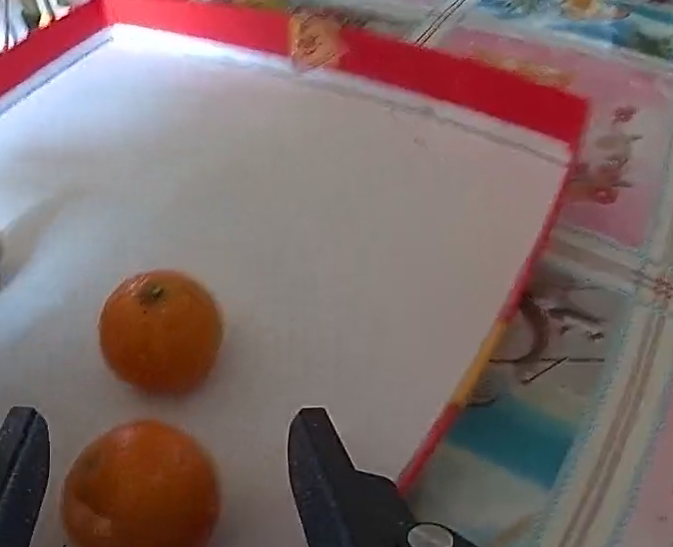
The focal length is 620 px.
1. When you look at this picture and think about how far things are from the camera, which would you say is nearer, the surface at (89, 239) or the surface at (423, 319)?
surface at (423, 319)
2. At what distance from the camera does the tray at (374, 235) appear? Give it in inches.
7.8
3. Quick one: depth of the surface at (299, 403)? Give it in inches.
6.2
